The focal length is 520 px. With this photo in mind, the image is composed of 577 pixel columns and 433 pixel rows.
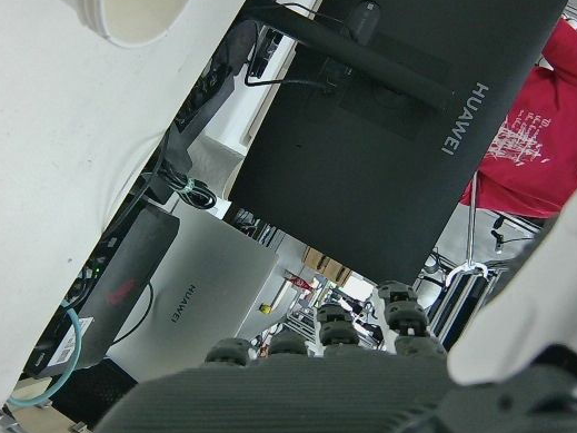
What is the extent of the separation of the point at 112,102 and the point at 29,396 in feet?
1.626

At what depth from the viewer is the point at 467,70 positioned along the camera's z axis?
71.3 cm

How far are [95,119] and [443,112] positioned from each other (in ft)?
1.560

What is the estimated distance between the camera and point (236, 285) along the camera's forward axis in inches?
33.79

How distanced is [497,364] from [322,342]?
0.342 ft

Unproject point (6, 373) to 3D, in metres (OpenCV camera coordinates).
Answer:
(-0.288, 0.160, 0.527)

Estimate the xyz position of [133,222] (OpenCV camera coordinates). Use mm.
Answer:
(-204, 7, 682)

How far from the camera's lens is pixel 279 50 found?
974mm

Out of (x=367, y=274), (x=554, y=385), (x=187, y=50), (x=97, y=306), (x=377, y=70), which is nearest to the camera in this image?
(x=554, y=385)

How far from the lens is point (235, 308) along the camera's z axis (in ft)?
2.795

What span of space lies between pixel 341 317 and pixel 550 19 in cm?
66.2

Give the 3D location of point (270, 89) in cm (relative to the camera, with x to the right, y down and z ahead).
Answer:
(-3.7, -26.6, 108.1)

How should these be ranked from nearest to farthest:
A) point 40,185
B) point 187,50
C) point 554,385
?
point 554,385 < point 40,185 < point 187,50

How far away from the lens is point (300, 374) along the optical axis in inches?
3.69

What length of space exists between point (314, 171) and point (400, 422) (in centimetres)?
69.8

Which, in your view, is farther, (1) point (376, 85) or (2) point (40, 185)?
(1) point (376, 85)

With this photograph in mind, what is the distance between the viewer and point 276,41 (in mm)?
906

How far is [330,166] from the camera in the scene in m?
0.764

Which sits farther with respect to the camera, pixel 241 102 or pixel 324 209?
pixel 241 102

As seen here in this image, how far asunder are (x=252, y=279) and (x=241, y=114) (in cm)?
33.7

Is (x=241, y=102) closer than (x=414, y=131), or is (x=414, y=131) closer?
(x=414, y=131)

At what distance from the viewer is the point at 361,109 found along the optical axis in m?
0.748

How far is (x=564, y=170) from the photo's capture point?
1382mm
